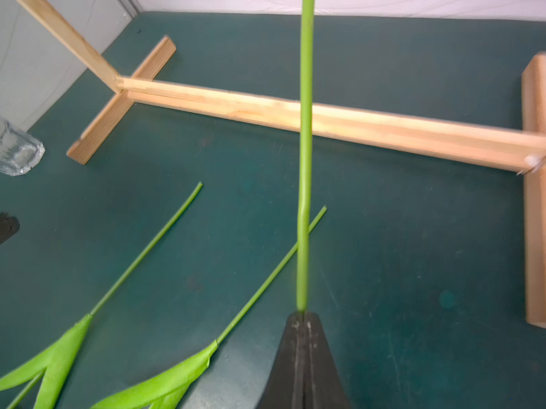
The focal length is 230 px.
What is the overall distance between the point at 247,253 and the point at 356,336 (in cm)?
13.3

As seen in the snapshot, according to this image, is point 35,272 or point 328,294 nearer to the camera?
point 328,294

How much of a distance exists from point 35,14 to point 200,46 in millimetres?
247

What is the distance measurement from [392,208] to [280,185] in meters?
0.133

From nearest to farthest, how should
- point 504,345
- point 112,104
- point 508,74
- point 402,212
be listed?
point 504,345, point 402,212, point 508,74, point 112,104

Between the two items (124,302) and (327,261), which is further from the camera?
(124,302)

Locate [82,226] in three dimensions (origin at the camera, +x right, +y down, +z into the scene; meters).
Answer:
(-0.268, 0.029, 0.361)

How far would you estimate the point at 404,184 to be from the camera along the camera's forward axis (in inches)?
9.54

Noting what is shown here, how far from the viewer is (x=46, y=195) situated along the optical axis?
1.357 ft

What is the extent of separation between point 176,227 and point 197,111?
0.617ft

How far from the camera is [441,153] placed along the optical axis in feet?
0.770

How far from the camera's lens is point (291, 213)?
26.9cm

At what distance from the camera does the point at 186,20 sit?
56.6cm

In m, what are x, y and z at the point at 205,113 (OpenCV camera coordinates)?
(-0.106, -0.139, 0.384)

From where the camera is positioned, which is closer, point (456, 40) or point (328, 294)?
point (328, 294)

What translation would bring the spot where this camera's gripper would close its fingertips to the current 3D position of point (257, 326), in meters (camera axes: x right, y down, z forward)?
(-0.025, 0.062, 0.133)

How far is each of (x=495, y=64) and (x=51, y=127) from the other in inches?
30.55

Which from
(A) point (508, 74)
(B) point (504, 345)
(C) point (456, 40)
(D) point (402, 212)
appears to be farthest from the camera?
(C) point (456, 40)

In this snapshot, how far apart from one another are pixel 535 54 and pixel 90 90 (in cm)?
78.7

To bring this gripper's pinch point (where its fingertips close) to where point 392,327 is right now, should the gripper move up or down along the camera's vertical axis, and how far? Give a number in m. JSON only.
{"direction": "down", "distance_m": 0.052}

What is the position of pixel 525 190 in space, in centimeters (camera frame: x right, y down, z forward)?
(25.2, -1.3, 20.1)

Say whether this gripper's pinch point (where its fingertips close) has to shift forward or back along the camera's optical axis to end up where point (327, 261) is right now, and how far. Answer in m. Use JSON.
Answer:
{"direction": "forward", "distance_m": 0.138}

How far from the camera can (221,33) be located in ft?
1.625

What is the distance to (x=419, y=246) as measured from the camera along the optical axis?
0.212 meters

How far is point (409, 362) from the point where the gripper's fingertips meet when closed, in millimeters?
150

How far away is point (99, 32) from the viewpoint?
1.905 ft

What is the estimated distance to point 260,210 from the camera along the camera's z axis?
283 millimetres
